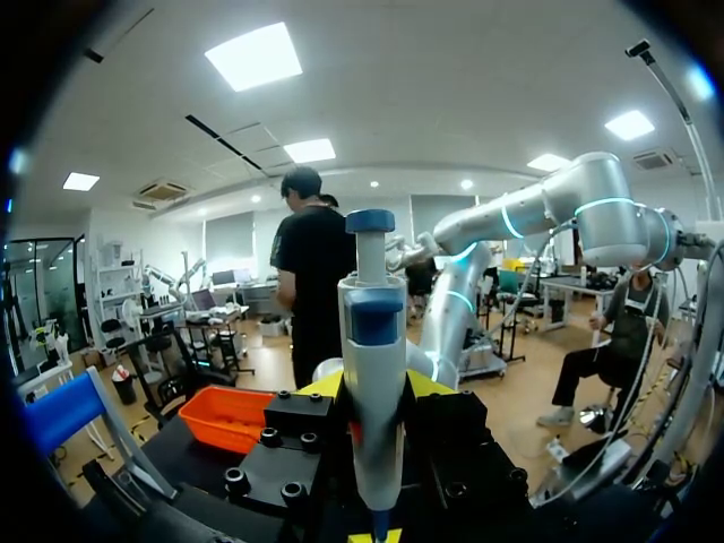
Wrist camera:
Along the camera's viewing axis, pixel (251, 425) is 19 in out.
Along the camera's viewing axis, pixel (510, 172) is 138 in out.
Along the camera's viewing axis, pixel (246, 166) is 111 in out.
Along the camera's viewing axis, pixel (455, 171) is 140 in out.
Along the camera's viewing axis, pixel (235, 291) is 191 in out.
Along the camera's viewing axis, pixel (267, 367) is 96 in out.
